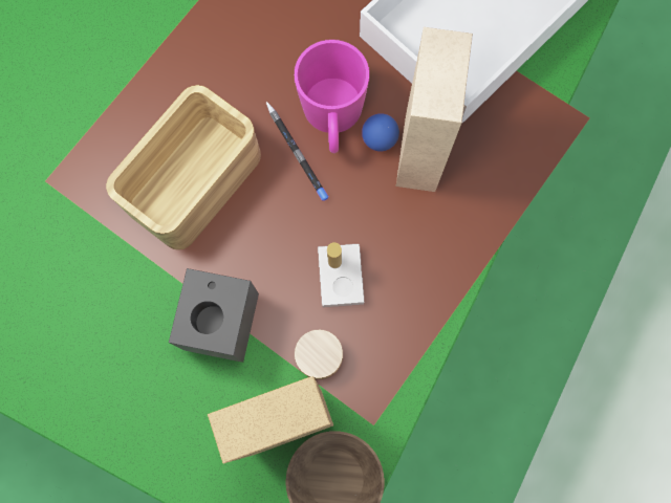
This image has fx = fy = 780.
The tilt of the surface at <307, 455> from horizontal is 61 degrees.
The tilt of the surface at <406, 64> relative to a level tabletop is 90 degrees.
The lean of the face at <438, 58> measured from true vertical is 90 degrees.
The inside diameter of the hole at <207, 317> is 0.03 metres.
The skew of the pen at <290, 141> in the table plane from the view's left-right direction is 60 degrees.
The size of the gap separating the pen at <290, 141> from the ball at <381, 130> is 0.06 metres.
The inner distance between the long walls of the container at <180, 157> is 0.07 metres.
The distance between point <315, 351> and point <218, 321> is 0.10 metres.
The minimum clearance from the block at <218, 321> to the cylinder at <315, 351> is 0.05 metres.
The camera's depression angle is 77 degrees.
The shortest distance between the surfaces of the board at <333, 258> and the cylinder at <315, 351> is 0.03 metres.
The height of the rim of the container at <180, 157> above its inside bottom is 0.07 metres.
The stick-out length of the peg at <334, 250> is 0.05 metres.
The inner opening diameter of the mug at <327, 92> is 0.07 metres.
